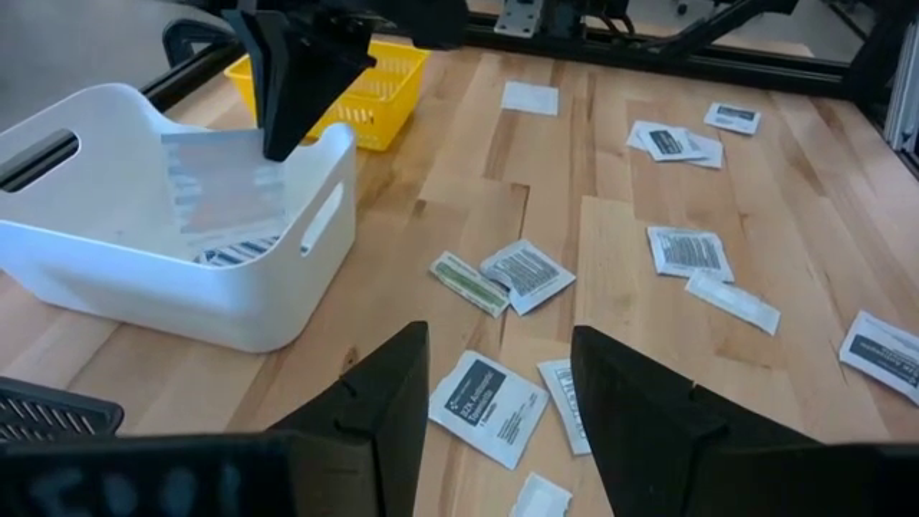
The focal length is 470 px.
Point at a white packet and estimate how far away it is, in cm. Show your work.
Pixel: (486, 404)
Endpoints: (444, 378), (531, 432)
Apparent size = √((531 − 444)² + (432 − 378)²) = 102 px
Actual size ≈ 5.6 cm
Depth = focal length × actual size ÷ apparent size = 470 × 5.6 ÷ 102 = 25.8 cm
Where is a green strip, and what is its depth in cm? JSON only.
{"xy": [441, 267], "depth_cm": 32.4}
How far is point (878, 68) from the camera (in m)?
0.525
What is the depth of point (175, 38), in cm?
51.3
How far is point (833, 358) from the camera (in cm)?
29.0
